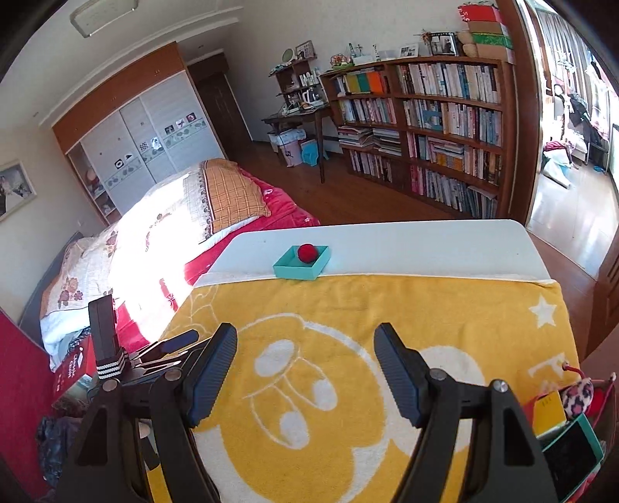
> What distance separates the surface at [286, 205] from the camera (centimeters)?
131.8 cm
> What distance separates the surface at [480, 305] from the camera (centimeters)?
28.8 cm
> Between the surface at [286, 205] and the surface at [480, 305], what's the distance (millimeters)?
1164 mm
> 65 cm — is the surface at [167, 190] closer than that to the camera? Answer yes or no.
no
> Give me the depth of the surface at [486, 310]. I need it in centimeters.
27.6 cm
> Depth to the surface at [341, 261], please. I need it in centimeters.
47.6 cm
